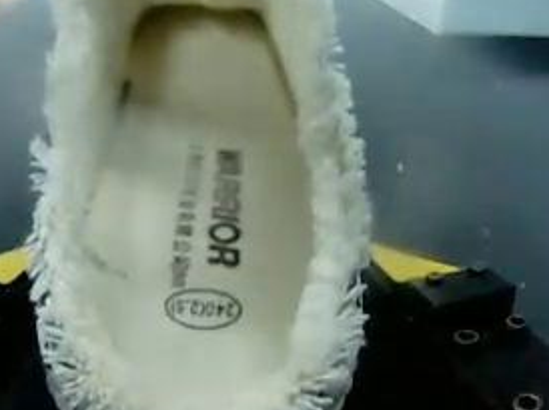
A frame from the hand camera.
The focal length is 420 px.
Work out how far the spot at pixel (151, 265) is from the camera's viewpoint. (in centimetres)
Approximately 9.8 cm.

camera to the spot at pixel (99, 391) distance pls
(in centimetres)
Depth: 6.7 cm.

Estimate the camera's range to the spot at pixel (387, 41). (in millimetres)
The depth is 294 mm.

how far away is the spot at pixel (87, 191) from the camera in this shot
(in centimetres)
The depth is 9.4 cm.

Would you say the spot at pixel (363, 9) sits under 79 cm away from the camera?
Yes

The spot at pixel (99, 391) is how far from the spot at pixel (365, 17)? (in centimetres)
Roughly 34.8 cm.

